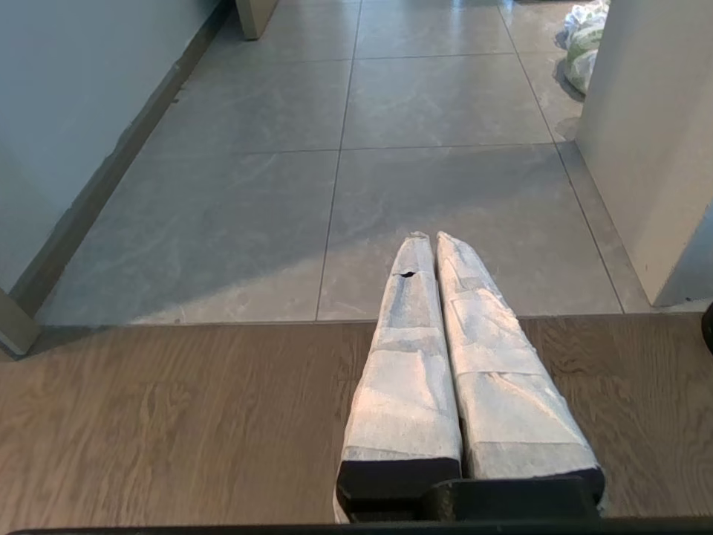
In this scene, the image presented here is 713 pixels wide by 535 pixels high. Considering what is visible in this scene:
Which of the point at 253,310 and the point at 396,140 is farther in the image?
the point at 396,140

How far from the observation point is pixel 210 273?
42.70 inches

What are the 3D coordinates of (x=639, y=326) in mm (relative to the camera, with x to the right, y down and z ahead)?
(543, 114, 885)

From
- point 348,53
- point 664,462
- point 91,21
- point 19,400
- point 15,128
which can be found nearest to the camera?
point 664,462

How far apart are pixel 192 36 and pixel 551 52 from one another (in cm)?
135.3

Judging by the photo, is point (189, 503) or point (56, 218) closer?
point (189, 503)

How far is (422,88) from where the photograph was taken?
1.626 metres

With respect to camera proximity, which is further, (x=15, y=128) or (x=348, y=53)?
(x=348, y=53)

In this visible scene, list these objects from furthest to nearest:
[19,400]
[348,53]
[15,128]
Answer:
1. [348,53]
2. [15,128]
3. [19,400]

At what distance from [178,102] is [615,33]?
1.336 metres

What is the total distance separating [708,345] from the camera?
0.837m

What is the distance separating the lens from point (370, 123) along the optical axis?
1.487 meters

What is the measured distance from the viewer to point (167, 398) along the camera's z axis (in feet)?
2.872

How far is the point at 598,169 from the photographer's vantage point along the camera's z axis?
3.849ft

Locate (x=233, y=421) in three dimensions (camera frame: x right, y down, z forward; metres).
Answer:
(-0.209, 0.264, 0.833)

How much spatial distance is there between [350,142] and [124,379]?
867 mm

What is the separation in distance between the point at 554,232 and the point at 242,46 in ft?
4.979

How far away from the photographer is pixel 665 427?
74.8 cm

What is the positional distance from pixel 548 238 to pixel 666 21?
463 millimetres

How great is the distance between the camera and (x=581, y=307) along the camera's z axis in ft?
3.058

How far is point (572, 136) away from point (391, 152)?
0.527 m

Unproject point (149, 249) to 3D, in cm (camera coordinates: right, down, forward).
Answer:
(-48.1, -4.1, 116.0)

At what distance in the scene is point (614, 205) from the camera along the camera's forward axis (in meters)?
1.076
